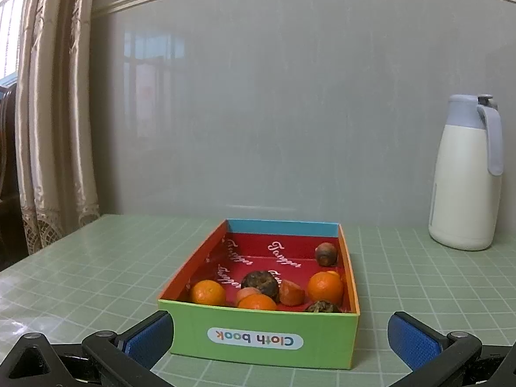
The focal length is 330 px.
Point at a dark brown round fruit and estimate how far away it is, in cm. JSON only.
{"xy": [263, 281], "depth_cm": 36.8}
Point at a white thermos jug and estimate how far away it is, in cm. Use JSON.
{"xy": [470, 153], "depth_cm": 46.4}
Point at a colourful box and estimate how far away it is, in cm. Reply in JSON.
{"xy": [283, 337], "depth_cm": 25.6}
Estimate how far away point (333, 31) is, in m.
0.562
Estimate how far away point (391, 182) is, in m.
0.635
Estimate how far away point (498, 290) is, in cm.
38.0
